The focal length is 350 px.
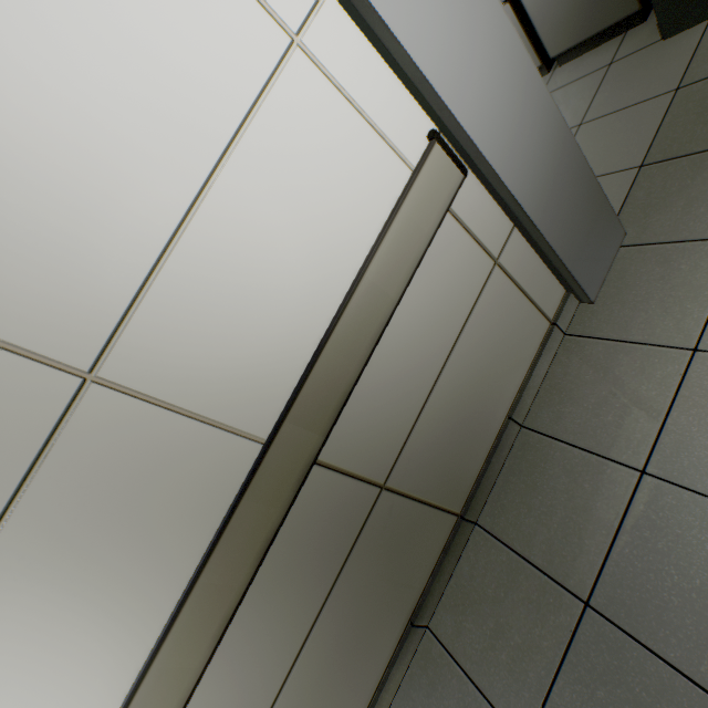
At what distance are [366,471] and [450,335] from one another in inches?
24.0

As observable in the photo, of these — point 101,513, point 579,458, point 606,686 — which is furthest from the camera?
point 579,458

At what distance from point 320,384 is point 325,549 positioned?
0.63 metres

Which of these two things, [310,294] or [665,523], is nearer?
[310,294]

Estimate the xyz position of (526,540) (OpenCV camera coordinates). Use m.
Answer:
(0.71, 0.77, 1.45)

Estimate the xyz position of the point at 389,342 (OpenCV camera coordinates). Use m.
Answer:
(0.13, -0.04, 1.25)

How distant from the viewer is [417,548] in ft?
4.91

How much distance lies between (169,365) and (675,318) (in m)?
1.84

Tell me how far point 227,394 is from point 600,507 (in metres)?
1.39

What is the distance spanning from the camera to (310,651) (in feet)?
4.27

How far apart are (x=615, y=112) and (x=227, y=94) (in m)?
2.43

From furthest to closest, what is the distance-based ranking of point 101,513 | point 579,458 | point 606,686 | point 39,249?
point 579,458
point 606,686
point 101,513
point 39,249

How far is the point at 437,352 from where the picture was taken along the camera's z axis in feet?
4.48

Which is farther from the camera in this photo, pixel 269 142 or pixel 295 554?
pixel 295 554

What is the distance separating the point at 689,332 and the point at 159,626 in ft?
6.78

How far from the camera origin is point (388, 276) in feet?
3.72

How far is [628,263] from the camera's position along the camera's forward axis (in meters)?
1.66

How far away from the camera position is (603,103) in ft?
7.39

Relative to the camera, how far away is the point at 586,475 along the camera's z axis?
1.40 metres

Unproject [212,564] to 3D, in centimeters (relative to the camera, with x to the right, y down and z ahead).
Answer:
(-40, 60, 100)

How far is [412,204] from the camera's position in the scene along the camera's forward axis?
3.71 ft

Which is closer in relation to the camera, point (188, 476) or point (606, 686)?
point (188, 476)

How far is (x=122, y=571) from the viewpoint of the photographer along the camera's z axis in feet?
3.08
